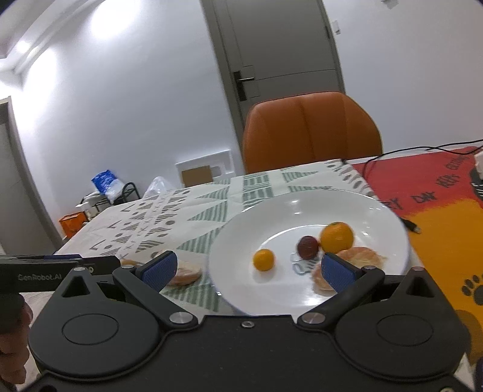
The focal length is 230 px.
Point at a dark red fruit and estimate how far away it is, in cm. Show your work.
Pixel: (307, 247)
Edge pixels: (307, 235), (307, 259)
Apparent span = 259 - 235 = 24 px
Actual span: about 2.5 cm
Depth = focal length * actual span / apparent span = 230 * 2.5 / 24 = 24.0 cm
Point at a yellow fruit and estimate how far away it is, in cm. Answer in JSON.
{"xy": [336, 236], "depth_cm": 21.5}
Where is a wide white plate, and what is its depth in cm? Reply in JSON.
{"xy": [274, 225], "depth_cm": 28.9}
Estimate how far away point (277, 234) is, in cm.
28.2
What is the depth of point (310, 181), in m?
0.412
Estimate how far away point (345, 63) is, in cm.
127.4
